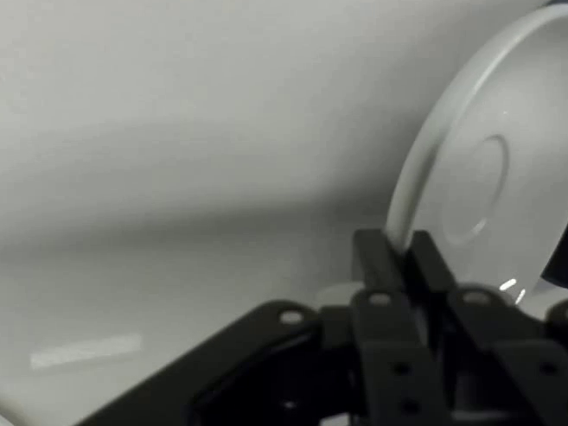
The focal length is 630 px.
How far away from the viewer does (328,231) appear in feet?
1.128

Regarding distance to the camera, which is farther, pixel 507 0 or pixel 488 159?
pixel 507 0

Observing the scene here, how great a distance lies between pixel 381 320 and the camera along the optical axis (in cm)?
12.2

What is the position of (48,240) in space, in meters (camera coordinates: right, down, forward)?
(-0.107, 0.012, 0.287)

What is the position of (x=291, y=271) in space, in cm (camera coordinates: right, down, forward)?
(0.4, 3.2, 35.2)

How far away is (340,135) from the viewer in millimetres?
311

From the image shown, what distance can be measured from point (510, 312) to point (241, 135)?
0.186 metres

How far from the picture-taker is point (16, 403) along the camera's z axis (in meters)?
0.331

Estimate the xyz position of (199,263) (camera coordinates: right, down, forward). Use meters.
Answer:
(-0.043, 0.026, 0.325)

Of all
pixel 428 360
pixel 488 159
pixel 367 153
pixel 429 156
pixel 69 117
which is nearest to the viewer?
pixel 428 360

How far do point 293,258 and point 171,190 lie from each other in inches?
3.39

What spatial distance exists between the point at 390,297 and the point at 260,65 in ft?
0.560

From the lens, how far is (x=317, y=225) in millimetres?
339

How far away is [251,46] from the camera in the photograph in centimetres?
27.0

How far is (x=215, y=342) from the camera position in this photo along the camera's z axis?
0.114 meters

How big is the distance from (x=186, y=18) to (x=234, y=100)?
0.140 ft

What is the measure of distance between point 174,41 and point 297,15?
0.178ft

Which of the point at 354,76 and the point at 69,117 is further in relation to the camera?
the point at 354,76

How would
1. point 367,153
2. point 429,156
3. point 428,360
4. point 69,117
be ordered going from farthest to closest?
point 367,153
point 69,117
point 429,156
point 428,360

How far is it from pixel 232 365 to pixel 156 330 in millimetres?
244

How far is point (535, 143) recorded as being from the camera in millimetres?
223

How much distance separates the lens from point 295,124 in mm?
298

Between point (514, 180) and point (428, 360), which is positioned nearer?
point (428, 360)
